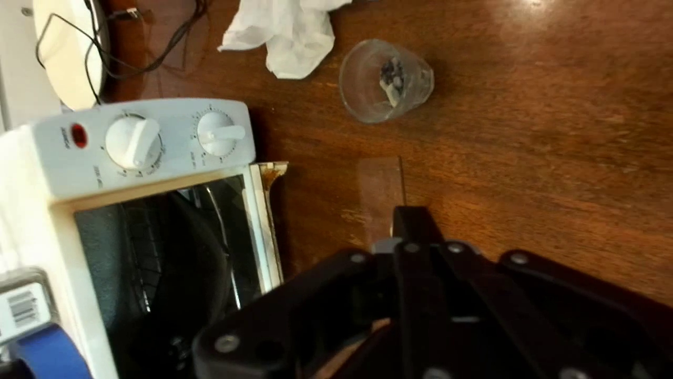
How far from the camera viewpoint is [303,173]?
0.383m

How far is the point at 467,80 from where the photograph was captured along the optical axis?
10.62 inches

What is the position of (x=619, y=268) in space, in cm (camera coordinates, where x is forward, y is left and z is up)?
(23.7, -17.1, -4.7)

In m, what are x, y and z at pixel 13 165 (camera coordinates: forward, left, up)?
(0.266, 0.224, 0.017)

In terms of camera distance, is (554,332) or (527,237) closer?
(554,332)

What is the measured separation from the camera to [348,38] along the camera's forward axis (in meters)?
0.320

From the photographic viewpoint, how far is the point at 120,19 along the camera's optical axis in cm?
53.0

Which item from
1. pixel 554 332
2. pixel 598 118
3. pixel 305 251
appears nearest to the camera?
pixel 554 332

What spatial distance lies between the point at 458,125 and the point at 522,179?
58mm

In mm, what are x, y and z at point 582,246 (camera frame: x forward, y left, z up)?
(247, -155, -35)

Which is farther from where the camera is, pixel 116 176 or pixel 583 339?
pixel 116 176

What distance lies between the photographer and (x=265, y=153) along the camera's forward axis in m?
0.409

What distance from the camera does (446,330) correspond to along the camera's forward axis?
82 mm

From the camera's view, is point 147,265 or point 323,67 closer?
point 323,67

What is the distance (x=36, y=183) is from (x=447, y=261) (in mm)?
262

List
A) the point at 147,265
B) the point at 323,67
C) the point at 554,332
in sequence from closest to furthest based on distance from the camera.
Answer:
the point at 554,332
the point at 323,67
the point at 147,265

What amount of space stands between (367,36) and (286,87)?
10.1 cm

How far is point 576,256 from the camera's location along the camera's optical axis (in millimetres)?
250

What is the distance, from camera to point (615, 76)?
0.720ft

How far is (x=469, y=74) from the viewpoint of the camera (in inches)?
10.55

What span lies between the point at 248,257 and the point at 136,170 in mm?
159

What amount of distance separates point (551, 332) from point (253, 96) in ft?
1.220

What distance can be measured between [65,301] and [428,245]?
0.262 metres
